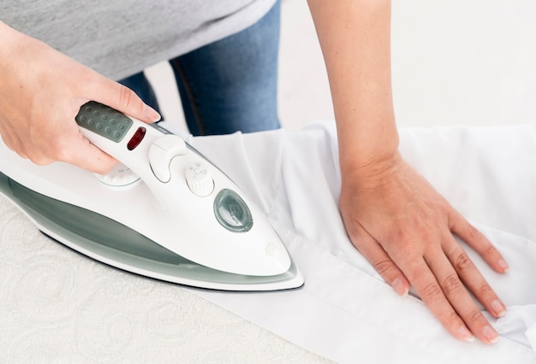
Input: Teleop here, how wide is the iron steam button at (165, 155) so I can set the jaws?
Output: 2.8 cm
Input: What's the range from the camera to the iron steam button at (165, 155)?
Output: 73.7 cm
